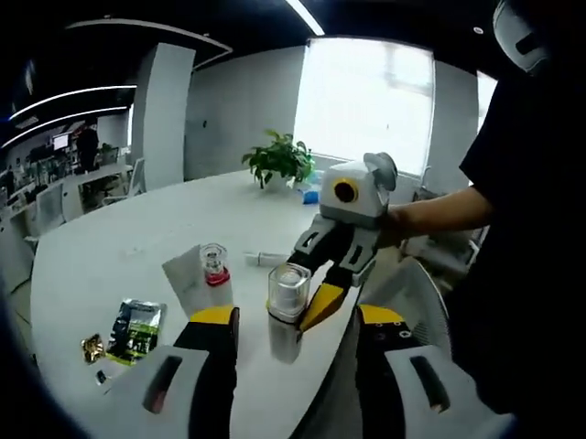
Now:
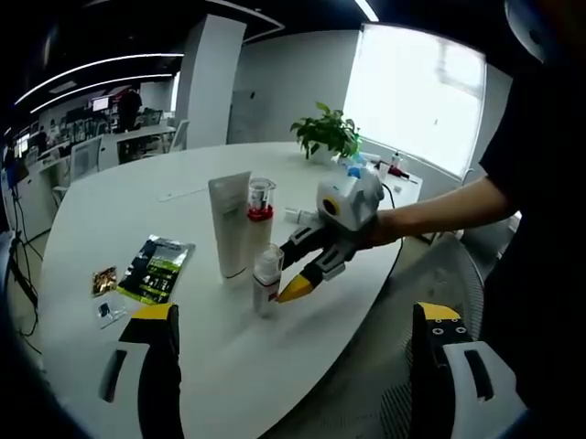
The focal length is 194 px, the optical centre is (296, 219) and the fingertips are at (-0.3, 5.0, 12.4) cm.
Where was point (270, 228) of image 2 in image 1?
[230, 287]
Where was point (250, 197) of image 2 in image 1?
[204, 265]
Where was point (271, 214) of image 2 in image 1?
[228, 277]
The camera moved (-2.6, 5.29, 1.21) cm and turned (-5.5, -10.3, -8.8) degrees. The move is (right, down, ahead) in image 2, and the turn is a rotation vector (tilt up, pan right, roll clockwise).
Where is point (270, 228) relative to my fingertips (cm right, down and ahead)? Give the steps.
Same point in image 1: (230, 287)
Lens distortion: too large to triangulate
Depth by eye ≈ 28.9 cm
Right of the camera = (x - centre x) · depth / focal length = (270 - 296) · 28.9 / 194 = -3.9 cm
Down from the camera = (y - centre y) · depth / focal length = (228 - 219) · 28.9 / 194 = 1.3 cm
Offset = (right, down, depth) - fingertips = (-3.9, 1.3, 28.9) - (-0.3, 5.0, 12.4) = (-3.6, -3.7, 16.5) cm
Between the fingers? no
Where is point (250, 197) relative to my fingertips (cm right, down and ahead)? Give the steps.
Same point in image 1: (204, 265)
Lens distortion: too large to triangulate
Depth by eye ≈ 25.3 cm
Right of the camera ≈ -6.2 cm
Down from the camera ≈ -3.0 cm
Offset = (right, down, depth) - fingertips = (-6.2, -3.0, 25.3) - (-0.3, 5.0, 12.4) = (-5.9, -8.0, 12.9) cm
Between the fingers? no
